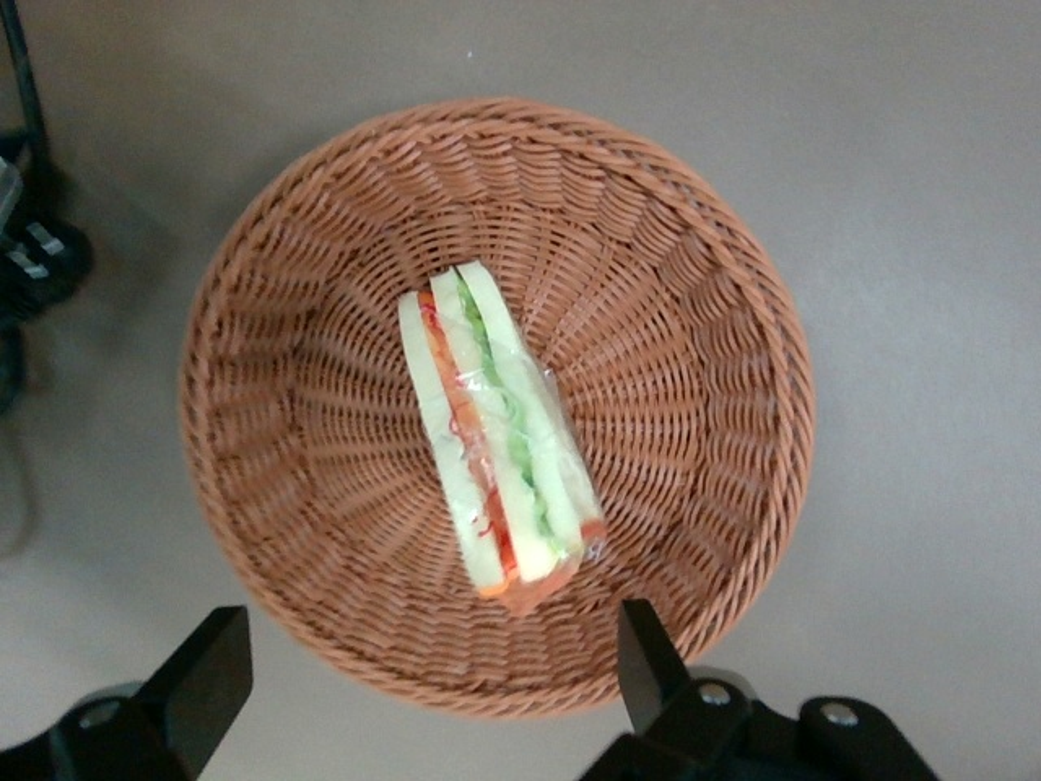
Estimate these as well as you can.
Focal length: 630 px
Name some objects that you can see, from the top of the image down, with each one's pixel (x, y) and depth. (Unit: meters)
- brown wicker basket: [675, 347]; 0.311 m
- wrapped sandwich: [524, 508]; 0.222 m

